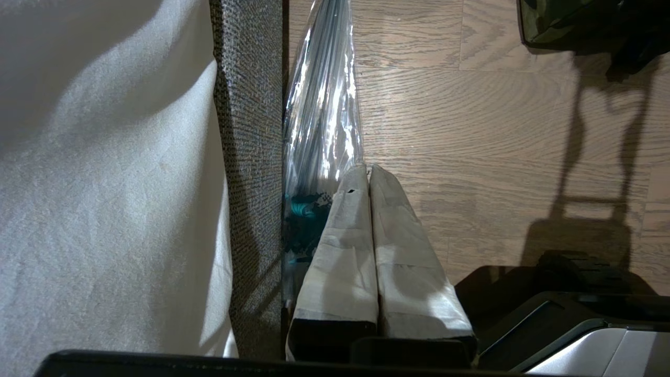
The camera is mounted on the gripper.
How far does the camera sit from the spot at pixel column 112, row 150?
Answer: about 11.5cm
Distance from camera: which is greater, the spot at pixel column 125, row 64 or the sofa located at column 251, row 157?
Answer: the sofa located at column 251, row 157
What distance is there between the spot at pixel column 317, row 194 and the sofa located at column 251, row 157?
Answer: about 19.9cm
From the camera, how far is the spot at pixel column 43, row 45?
Answer: about 8.7cm
Distance of the spot at pixel column 43, row 45 relative to the spot at pixel column 112, row 150?
Answer: about 3.7cm
Please compute the straight-line distance between the spot at pixel column 468, row 100 and the spot at pixel column 125, row 64.
Answer: about 50.0cm
